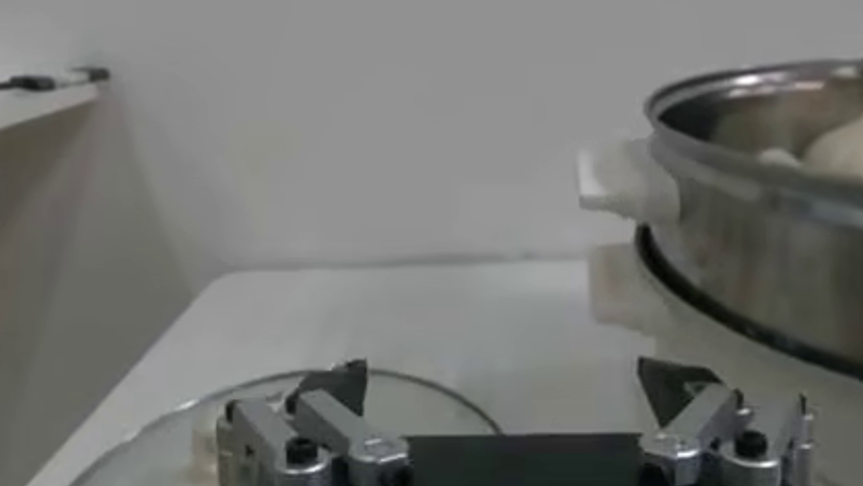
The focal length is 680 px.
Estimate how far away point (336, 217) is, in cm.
71.0
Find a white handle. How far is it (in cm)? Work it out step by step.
Position in the image: (625, 184)
Opposite edges: (579, 180), (672, 180)
Size in the image = 672 - 579 = 93 px
Physical size: about 4.4 cm
Distance from the camera = focal length * physical size / size in the image = 680 * 4.4 / 93 = 32.2 cm
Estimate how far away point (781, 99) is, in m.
0.422
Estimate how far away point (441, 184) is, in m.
0.693
